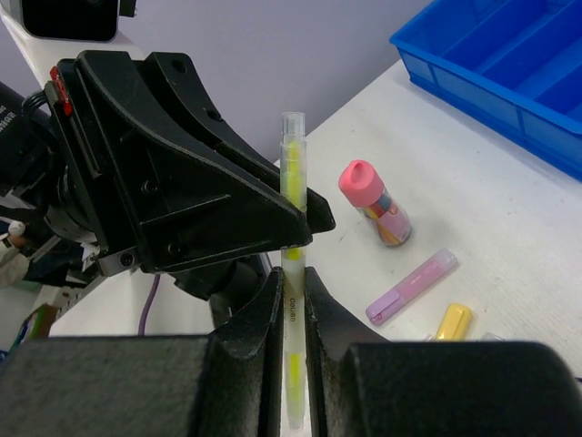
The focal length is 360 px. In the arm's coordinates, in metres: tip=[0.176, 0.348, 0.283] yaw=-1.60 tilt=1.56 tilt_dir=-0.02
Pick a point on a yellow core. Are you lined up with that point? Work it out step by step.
Yellow core: at (292, 164)
Spot straight below the gripper: (294, 267)
Offset right in the picture ≈ 0.024 m
Offset up in the picture ≈ 0.014 m
Picture right, in the arm's axes = (cos(yaw), sin(yaw)) = (cos(-1.60), sin(-1.60)) = (-0.029, -1.000)
Picture up, in the arm's axes = (-sin(yaw), cos(yaw)) = (1.000, -0.029)
Move = offset right × picture right + offset up × picture up = 0.024 × (-0.029, -1.000) + 0.014 × (1.000, -0.029) = (0.013, -0.024) m
Target = tip + move = (0.176, 0.348) + (0.013, -0.024) = (0.189, 0.324) m
Length of the move = √(0.013² + (-0.024)²) = 0.027 m
Lined up (within 0.02 m)? 0.027 ≥ 0.02, so no
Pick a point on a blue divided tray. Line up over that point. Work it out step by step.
Blue divided tray: at (509, 64)
Spot straight below the gripper: (294, 267)
Offset right in the picture ≈ 0.169 m
Offset up in the picture ≈ 0.349 m
Picture right, in the arm's axes = (cos(yaw), sin(yaw)) = (cos(-1.60), sin(-1.60)) = (-0.029, -1.000)
Picture up, in the arm's axes = (-sin(yaw), cos(yaw)) = (1.000, -0.029)
Move = offset right × picture right + offset up × picture up = 0.169 × (-0.029, -1.000) + 0.349 × (1.000, -0.029) = (0.344, -0.179) m
Target = tip + move = (0.176, 0.348) + (0.344, -0.179) = (0.520, 0.169) m
Length of the move = √(0.344² + (-0.179)²) = 0.388 m
Lined up already (within 0.02 m)? 0.388 ≥ 0.02, so no
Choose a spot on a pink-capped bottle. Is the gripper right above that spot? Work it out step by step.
Pink-capped bottle: at (373, 202)
Spot straight below the gripper: (294, 267)
Offset right in the picture ≈ -0.019 m (measured in the arm's xy plane; from this camera angle, the point appears right of the landing spot)
Offset up in the picture ≈ 0.179 m
Picture right, in the arm's axes = (cos(yaw), sin(yaw)) = (cos(-1.60), sin(-1.60)) = (-0.029, -1.000)
Picture up, in the arm's axes = (-sin(yaw), cos(yaw)) = (1.000, -0.029)
Move = offset right × picture right + offset up × picture up = -0.019 × (-0.029, -1.000) + 0.179 × (1.000, -0.029) = (0.180, 0.014) m
Target = tip + move = (0.176, 0.348) + (0.180, 0.014) = (0.356, 0.362) m
Length of the move = √(0.180² + 0.014²) = 0.181 m
Lined up (within 0.02 m)? 0.181 ≥ 0.02, so no
